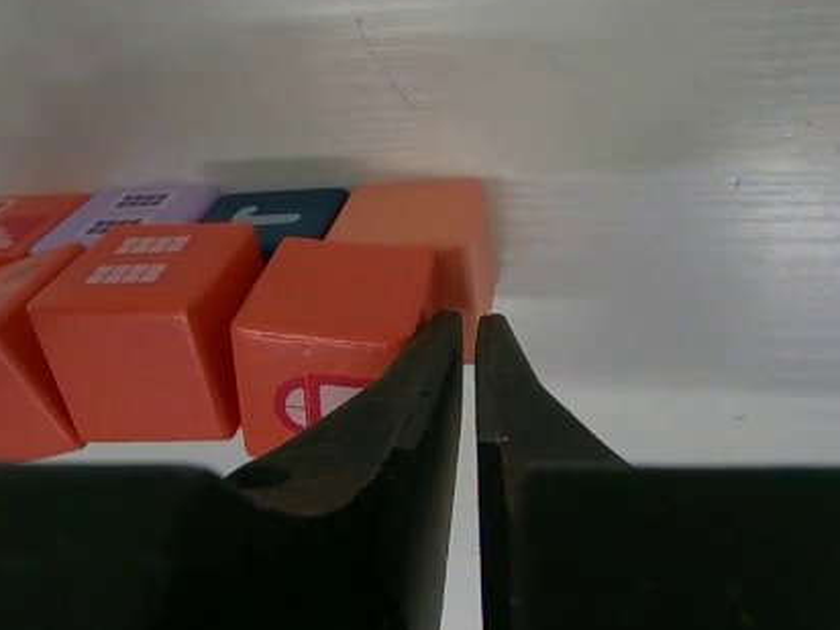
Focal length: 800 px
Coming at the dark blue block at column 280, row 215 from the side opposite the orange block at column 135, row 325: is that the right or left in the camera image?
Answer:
Right.
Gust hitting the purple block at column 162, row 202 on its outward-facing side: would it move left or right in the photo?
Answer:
Right.
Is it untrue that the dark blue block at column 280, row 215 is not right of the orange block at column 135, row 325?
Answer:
Yes.
